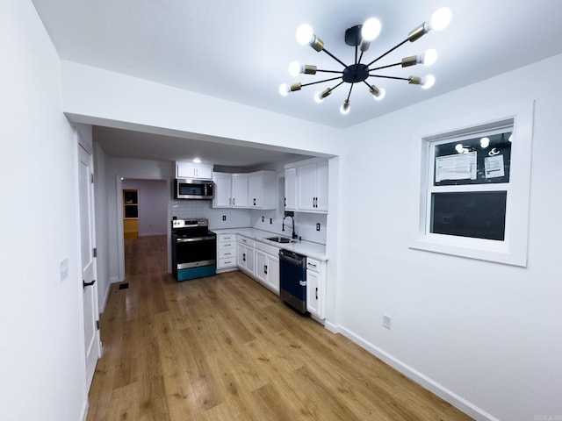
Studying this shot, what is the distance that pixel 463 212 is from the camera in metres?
1.94

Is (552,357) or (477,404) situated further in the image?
(477,404)

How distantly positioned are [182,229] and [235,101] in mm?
3646

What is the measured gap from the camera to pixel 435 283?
1968mm

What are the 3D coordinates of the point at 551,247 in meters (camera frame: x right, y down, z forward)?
(1.66, 0.23, 1.42)

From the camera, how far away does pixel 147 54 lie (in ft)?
4.56

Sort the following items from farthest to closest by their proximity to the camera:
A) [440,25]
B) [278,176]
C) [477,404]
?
1. [278,176]
2. [477,404]
3. [440,25]

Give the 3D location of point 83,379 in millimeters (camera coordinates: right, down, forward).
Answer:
(-1461, 1252, 1717)

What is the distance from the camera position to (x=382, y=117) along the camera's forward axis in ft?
7.79

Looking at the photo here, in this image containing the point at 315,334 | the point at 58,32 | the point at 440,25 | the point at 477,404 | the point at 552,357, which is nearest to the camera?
the point at 440,25

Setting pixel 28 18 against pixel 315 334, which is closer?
pixel 28 18

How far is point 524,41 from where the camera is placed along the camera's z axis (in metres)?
1.28

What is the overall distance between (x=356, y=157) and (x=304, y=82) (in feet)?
4.03

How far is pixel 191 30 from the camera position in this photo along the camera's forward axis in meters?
1.18

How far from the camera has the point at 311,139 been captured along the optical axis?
2.53m

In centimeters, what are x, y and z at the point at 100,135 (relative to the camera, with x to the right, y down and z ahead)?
(-233, -97, 299)

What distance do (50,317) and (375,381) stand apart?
2.42 meters

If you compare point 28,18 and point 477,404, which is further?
point 477,404

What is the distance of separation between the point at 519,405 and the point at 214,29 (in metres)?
2.97

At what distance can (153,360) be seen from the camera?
2.31m

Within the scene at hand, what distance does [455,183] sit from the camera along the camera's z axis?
6.46 feet

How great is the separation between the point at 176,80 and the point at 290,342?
2.76m

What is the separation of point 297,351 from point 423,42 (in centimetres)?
279
